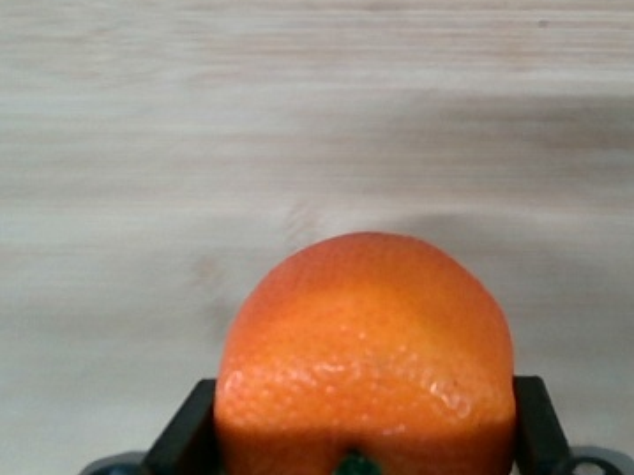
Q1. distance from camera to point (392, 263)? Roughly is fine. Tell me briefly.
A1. Maybe 15 cm.

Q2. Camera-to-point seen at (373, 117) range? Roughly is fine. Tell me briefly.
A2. About 21 cm from the camera.

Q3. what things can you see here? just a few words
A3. an orange fruit, black gripper fingers, a pale wooden surface

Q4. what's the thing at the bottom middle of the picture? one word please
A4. orange

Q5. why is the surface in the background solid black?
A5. it isn't black, it's a pale wood-grain surface.

